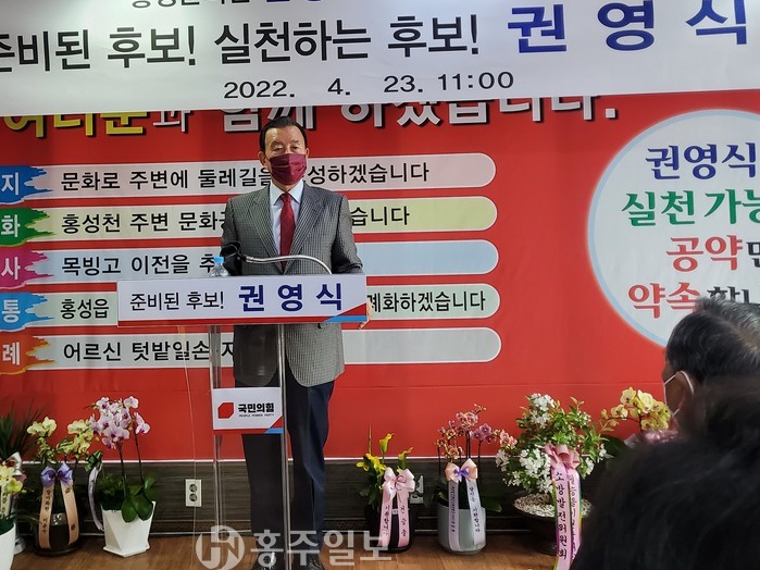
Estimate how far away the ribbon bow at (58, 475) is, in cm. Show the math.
Edges: (40, 475), (73, 475)
True size: about 13.2 cm
Size in the image = 73 - 40 = 33 px
Focal length: about 780 px
Distance = focal length * true size / size in the image = 780 * 13.2 / 33 = 312.0 cm
